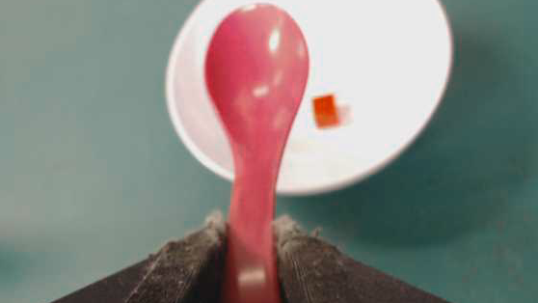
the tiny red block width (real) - 0.014 m.
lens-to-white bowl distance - 0.366 m.
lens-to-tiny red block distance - 0.375 m.
